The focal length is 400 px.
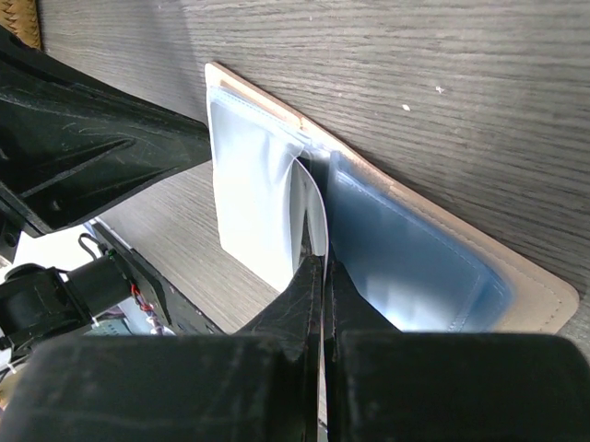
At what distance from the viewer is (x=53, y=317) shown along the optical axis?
0.45 meters

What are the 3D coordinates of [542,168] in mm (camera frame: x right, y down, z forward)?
(57, -12, 86)

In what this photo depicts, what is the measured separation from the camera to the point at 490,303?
0.350ft

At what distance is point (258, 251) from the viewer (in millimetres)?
212

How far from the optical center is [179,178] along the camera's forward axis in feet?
0.88

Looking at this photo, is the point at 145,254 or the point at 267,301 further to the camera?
the point at 145,254

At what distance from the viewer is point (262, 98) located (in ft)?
0.50

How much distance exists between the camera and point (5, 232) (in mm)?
173

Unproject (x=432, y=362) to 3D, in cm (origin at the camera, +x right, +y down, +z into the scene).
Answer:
(1.1, 1.2, 3.2)

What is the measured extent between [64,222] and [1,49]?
0.234 feet

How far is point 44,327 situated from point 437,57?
0.48 metres

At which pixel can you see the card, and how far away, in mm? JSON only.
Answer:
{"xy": [312, 204], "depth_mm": 152}

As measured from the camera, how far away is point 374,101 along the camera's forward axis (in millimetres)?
115

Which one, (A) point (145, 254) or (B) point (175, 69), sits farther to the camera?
(A) point (145, 254)

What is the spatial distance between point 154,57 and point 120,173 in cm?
6.8

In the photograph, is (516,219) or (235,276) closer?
(516,219)

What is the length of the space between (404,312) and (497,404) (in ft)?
0.36

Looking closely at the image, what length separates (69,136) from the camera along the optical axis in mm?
172
